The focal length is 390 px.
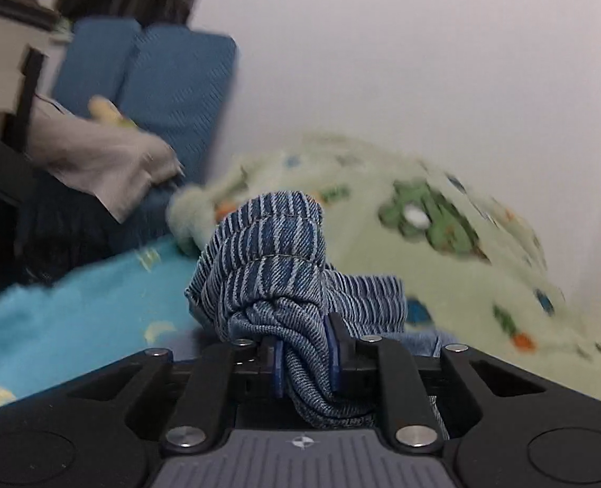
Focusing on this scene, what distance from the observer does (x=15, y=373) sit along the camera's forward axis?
238mm

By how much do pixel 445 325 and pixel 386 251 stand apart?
0.140m

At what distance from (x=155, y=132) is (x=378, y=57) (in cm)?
71.8

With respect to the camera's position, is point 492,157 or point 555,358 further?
point 492,157

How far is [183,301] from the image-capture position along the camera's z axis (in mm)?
475

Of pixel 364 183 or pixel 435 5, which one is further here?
pixel 435 5

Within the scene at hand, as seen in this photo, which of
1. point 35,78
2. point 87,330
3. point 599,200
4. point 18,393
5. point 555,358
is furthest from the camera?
point 599,200

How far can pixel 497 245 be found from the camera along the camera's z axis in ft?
2.134

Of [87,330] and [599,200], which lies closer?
[87,330]

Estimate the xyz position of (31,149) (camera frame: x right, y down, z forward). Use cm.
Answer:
(-62.6, -21.2, 74.1)

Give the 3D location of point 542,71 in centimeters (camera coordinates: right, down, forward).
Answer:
(75.9, -53.2, 97.9)

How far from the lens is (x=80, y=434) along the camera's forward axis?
0.053 meters

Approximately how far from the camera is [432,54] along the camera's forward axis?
1044 millimetres

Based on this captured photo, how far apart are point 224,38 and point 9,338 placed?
109.6 centimetres

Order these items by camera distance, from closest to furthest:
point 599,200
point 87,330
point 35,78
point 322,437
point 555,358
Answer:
point 322,437 < point 87,330 < point 555,358 < point 35,78 < point 599,200

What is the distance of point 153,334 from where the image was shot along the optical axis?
1.241 ft

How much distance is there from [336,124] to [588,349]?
0.898m

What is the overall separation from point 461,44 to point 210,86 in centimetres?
78.3

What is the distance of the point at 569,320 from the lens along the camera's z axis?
592 millimetres

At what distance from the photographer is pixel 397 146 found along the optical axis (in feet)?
3.625

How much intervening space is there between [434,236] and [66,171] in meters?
0.777

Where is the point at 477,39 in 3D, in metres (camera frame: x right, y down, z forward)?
(0.545, -0.625, 1.008)

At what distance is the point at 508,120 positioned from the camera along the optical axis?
1030mm
